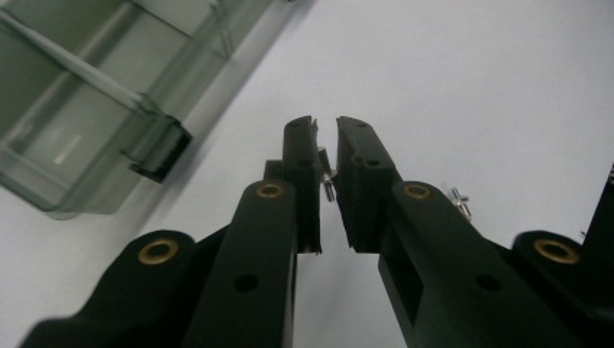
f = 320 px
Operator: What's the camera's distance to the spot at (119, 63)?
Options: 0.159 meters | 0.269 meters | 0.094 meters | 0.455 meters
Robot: 0.159 meters
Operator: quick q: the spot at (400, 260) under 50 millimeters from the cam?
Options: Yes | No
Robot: No
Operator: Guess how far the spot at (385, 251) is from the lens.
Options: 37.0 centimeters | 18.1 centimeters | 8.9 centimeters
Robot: 8.9 centimeters
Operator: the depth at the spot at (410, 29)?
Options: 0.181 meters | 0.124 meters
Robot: 0.181 meters
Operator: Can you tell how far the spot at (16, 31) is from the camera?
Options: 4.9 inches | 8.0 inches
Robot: 4.9 inches
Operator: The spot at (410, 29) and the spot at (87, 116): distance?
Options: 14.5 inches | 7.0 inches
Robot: 7.0 inches
